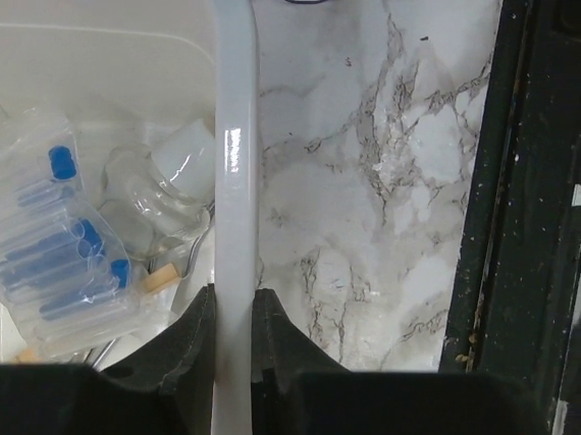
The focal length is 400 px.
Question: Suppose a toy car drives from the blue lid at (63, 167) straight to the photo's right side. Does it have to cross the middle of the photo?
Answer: yes

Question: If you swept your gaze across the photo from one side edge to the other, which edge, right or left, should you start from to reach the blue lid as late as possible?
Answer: right

